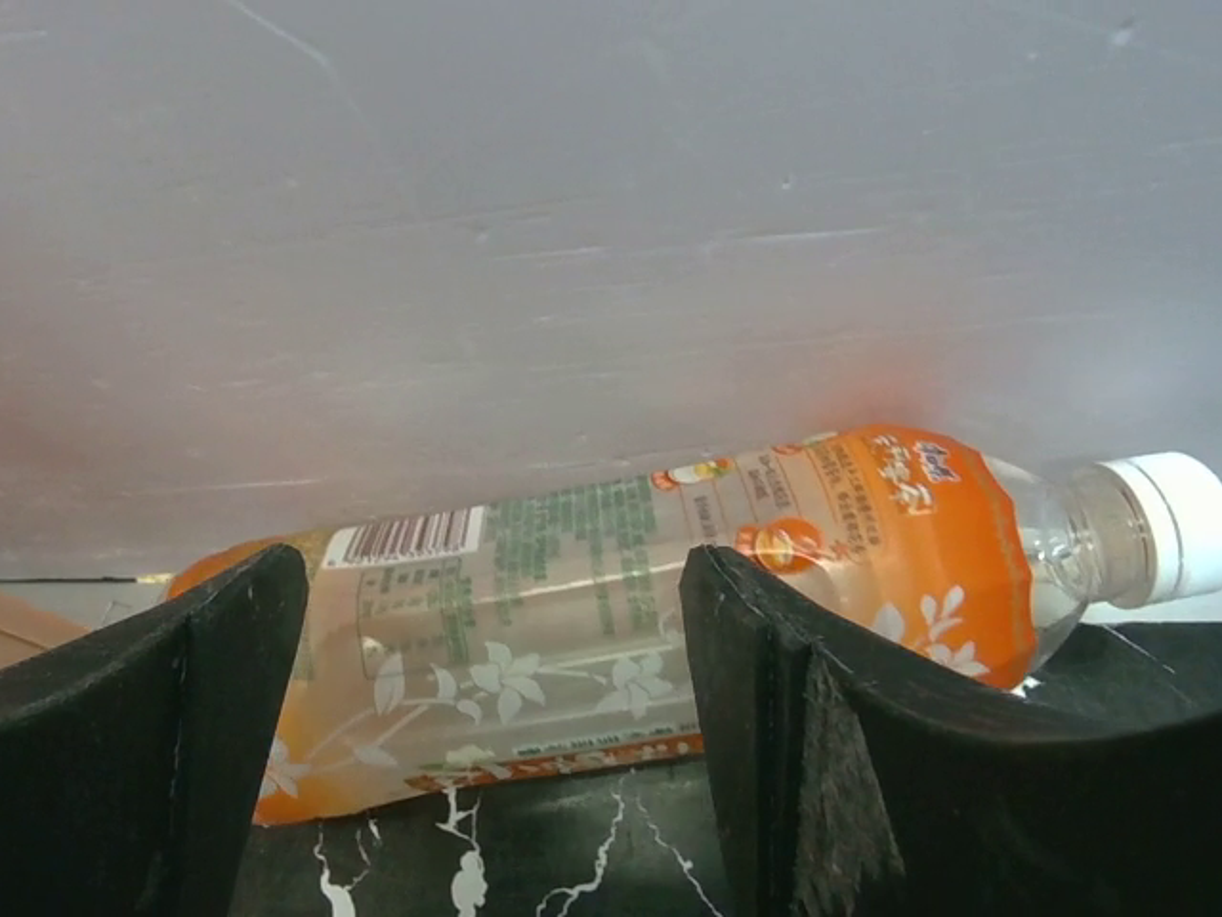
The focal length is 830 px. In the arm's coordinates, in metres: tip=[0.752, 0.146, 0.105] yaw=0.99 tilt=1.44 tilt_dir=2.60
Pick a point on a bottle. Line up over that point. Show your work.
Bottle: pixel (491, 660)
Going straight down, the gripper lands at: (512, 597)
Offset right in the image ≈ -0.006 m
Offset up in the image ≈ -0.011 m
Image right, in the arm's axes = (cos(yaw), sin(yaw)) = (cos(0.99), sin(0.99)) = (0.549, 0.836)
Image up, in the arm's axes = (-sin(yaw), cos(yaw)) = (-0.836, 0.549)
Move = offset right · image right + offset up · image up = -0.006 · (0.549, 0.836) + (-0.011) · (-0.836, 0.549) = (0.006, -0.011) m
New position = tip + move = (0.752, 0.146) + (0.006, -0.011) = (0.758, 0.135) m
Distance to move = √(0.006² + (-0.011)²) = 0.013 m
Lined up already (within 0.02 m)? 0.013 < 0.02, so yes
